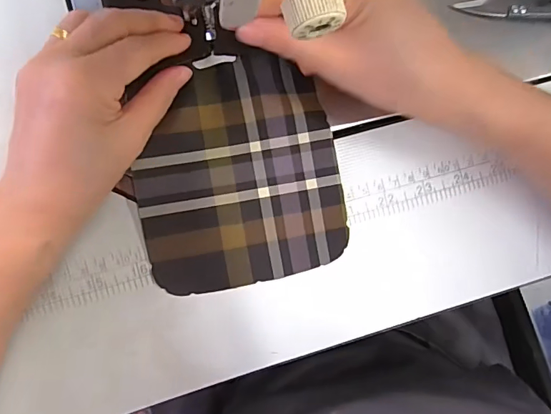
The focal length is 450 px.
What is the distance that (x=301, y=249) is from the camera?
0.267 m

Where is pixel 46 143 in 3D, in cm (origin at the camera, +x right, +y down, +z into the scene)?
(-10.4, -2.9, 20.3)

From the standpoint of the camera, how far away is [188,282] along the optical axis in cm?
26.0

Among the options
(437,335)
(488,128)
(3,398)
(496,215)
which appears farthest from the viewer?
(437,335)

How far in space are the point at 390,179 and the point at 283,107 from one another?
79 millimetres

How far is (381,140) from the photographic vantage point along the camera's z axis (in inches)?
10.61

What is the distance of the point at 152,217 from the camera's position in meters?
0.255

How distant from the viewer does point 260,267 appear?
0.265m

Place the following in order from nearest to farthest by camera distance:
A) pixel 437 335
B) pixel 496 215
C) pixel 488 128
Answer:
pixel 488 128 < pixel 496 215 < pixel 437 335

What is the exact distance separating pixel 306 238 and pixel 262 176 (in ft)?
0.148

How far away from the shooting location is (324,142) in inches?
10.22

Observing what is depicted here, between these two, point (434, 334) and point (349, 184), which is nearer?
point (349, 184)

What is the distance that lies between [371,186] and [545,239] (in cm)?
11.7

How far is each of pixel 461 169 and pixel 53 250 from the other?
0.237 metres

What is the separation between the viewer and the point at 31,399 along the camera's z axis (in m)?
0.248

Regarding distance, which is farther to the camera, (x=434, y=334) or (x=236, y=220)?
(x=434, y=334)

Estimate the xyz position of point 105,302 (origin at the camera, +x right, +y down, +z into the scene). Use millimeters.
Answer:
(-96, 54, 255)

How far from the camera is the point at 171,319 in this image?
258 millimetres

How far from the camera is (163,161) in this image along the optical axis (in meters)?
0.255

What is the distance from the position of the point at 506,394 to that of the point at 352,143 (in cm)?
17.3

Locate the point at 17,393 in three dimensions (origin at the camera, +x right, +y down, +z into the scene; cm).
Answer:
(-14.0, 10.1, 24.8)

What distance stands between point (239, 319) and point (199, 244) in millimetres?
50

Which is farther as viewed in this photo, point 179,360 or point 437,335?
point 437,335
